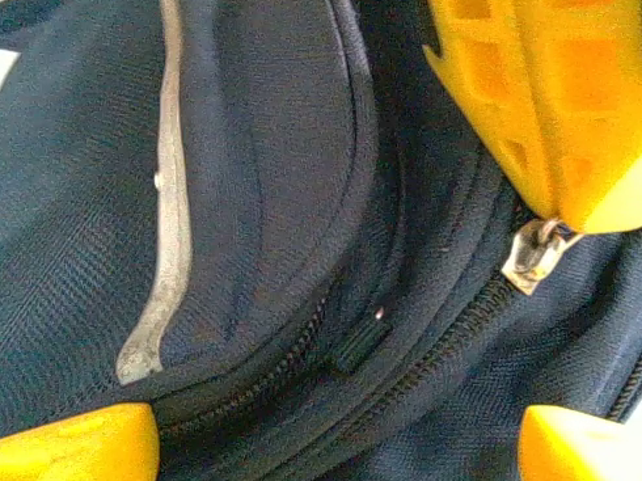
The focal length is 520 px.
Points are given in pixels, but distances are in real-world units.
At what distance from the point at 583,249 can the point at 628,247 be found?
0.046 feet

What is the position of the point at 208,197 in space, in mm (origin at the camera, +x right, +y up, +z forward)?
(-25, 10, 118)

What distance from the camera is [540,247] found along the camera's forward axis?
88mm

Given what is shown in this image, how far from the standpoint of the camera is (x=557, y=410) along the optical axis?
0.284 ft

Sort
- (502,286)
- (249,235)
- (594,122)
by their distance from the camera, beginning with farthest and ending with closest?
(249,235) > (502,286) > (594,122)

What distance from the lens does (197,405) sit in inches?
3.72

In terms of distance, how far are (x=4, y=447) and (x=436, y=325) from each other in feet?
0.23

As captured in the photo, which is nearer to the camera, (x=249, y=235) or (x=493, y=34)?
(x=493, y=34)

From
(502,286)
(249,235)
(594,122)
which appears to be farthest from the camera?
(249,235)

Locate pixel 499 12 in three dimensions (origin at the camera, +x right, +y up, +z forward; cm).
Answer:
(2.5, 3.2, 7.1)

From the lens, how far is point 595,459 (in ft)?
0.23

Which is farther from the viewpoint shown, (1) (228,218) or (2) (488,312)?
(1) (228,218)

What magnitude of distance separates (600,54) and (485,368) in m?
0.07

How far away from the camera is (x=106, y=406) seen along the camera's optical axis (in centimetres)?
9.5

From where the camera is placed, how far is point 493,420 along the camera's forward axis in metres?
0.11

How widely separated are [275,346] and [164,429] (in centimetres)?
2.6

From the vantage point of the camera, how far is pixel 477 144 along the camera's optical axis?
3.85 inches

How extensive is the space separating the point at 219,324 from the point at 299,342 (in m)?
0.02

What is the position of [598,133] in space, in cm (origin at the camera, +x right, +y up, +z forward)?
(3.7, 1.4, 6.8)

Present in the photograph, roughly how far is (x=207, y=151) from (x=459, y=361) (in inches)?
2.91

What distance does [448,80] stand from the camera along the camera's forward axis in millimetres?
92

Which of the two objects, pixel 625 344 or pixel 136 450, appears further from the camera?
pixel 625 344

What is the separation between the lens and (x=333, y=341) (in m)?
0.10
